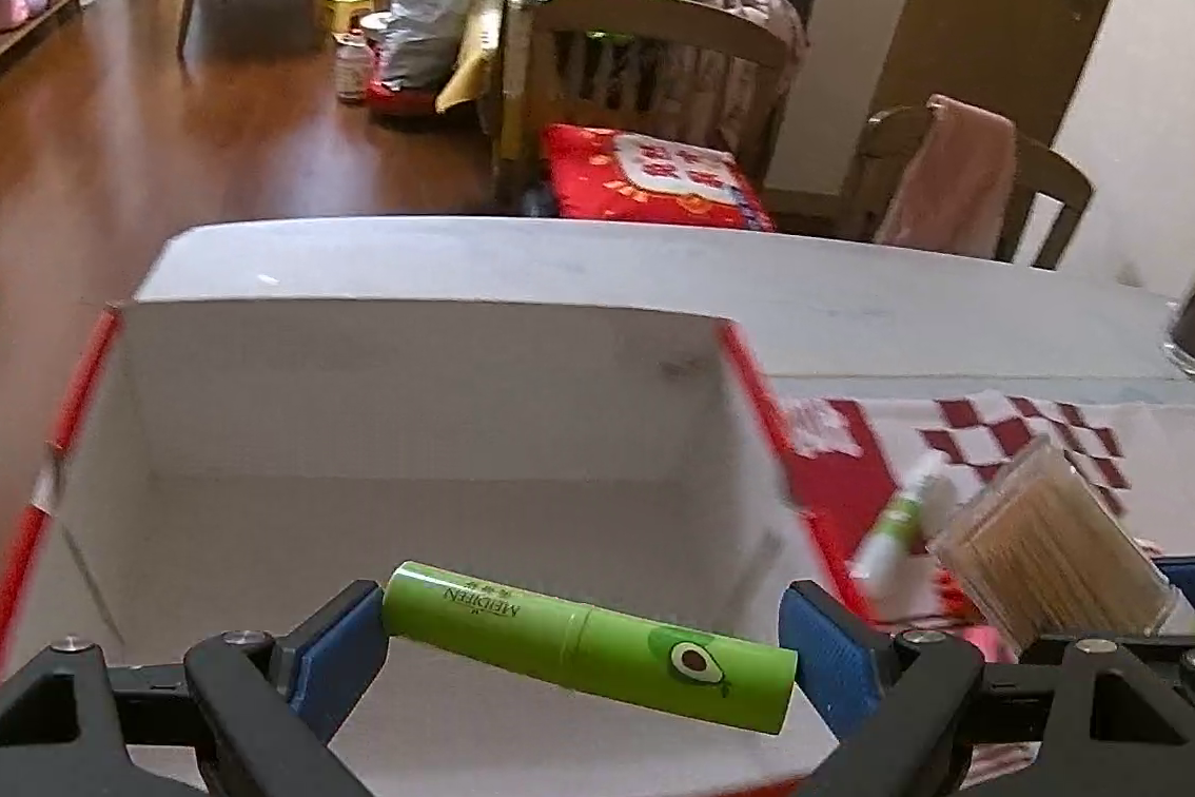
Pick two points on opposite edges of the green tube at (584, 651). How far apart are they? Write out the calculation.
Real span ≈ 1.6 cm
Opposite edges: (575, 692), (595, 606)
Span in pixels = √((595 − 575)² + (692 − 606)²) = 88 px
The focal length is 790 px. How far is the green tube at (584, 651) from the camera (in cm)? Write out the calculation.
Distance = focal length × real span / span in pixels = 790 × 1.6 / 88 = 14.4 cm
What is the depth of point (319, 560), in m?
0.343
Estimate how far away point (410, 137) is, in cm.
236.1
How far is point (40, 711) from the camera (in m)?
0.076
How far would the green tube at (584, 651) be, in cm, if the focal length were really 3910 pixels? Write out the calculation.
Distance = focal length × real span / span in pixels = 3910 × 1.6 / 88 = 71.1 cm
